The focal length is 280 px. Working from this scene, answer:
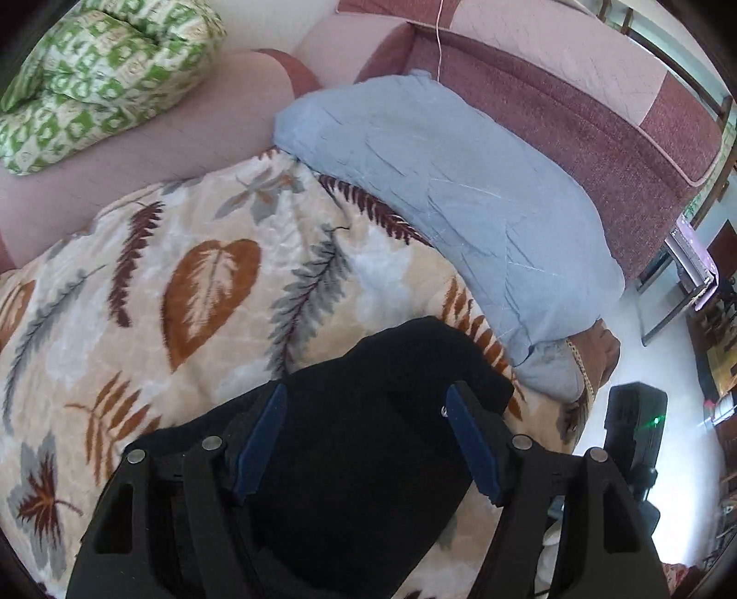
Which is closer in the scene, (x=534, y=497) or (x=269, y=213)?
(x=534, y=497)

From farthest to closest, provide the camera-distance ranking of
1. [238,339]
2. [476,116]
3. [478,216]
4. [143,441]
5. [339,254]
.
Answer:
[476,116], [339,254], [478,216], [238,339], [143,441]

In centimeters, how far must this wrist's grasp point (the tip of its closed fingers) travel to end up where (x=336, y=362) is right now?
8.2

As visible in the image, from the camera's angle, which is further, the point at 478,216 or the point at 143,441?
the point at 478,216

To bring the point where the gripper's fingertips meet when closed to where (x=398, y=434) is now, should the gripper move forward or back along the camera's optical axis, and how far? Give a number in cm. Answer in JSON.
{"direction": "forward", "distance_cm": 6.0}

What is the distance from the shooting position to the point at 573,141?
1.204 ft

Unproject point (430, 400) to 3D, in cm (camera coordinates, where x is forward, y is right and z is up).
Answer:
(20.3, 4.8, -6.8)

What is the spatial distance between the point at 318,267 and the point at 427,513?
27.2 centimetres

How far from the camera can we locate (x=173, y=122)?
0.311 metres

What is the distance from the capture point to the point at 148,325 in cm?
22.7

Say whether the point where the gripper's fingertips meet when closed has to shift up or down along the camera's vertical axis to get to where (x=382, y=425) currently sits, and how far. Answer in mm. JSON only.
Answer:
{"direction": "down", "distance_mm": 48}

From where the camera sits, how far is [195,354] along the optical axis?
22.8 cm

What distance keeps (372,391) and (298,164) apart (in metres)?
0.411

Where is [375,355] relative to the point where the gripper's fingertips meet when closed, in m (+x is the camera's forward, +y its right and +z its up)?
(0.080, 0.006, 0.001)

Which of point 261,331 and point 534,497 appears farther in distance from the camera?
point 261,331

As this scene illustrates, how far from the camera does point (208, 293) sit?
26.9cm

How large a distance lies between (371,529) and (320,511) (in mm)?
38

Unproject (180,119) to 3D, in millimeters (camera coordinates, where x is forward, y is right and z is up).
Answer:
(317, -314, 322)

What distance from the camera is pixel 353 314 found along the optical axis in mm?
300

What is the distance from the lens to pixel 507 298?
11.14 inches

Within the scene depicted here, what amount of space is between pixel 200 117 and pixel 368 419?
0.525 metres

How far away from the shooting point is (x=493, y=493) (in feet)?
0.211

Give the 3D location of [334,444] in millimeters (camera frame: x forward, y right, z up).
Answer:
(178, -23, -92)

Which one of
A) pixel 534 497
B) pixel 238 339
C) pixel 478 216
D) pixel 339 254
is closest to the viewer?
pixel 534 497

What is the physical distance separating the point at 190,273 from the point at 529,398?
1.337 feet

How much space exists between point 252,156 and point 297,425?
512 millimetres

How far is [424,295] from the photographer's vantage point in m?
0.264
